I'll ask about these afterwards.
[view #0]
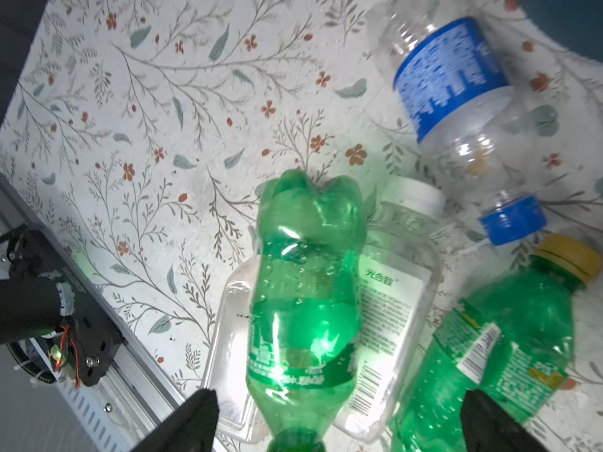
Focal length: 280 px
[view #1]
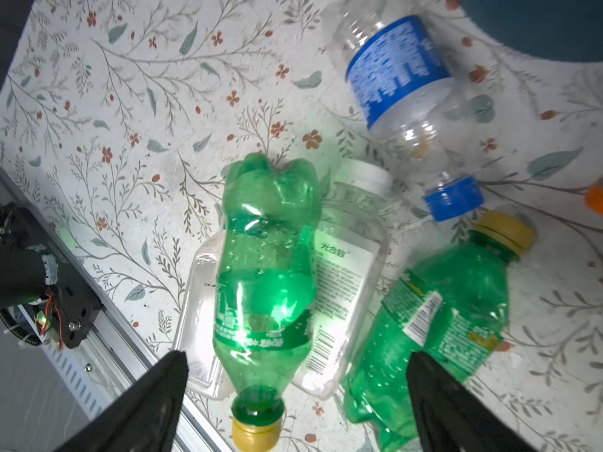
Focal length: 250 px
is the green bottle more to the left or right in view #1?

right

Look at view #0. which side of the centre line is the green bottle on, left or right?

right

